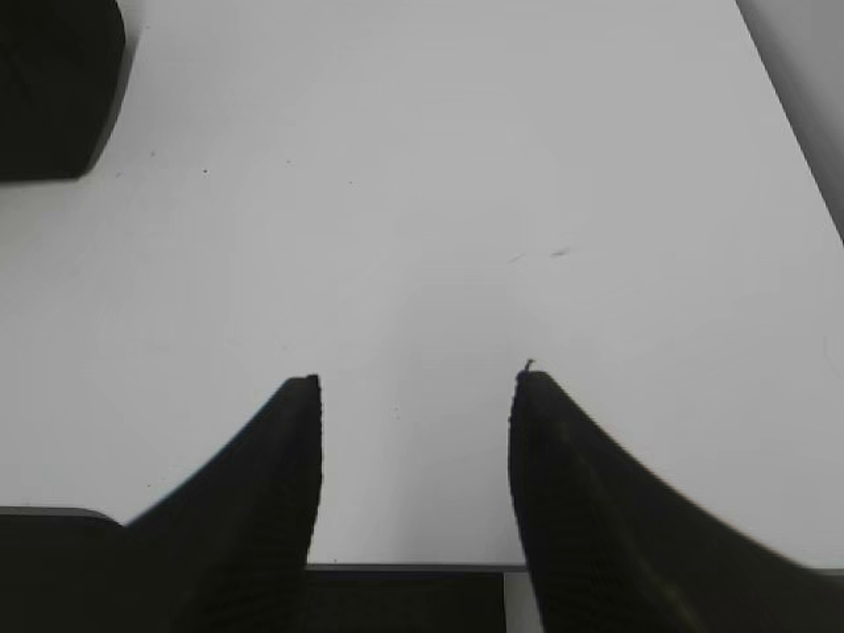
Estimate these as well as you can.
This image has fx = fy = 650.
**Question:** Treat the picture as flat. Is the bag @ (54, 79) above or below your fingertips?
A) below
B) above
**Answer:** B

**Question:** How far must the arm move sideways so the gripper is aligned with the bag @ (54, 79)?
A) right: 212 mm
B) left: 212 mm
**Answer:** B

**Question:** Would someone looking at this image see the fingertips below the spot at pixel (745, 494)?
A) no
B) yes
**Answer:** A

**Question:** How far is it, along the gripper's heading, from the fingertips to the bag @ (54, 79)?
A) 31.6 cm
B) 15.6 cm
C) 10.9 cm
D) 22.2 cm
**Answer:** A

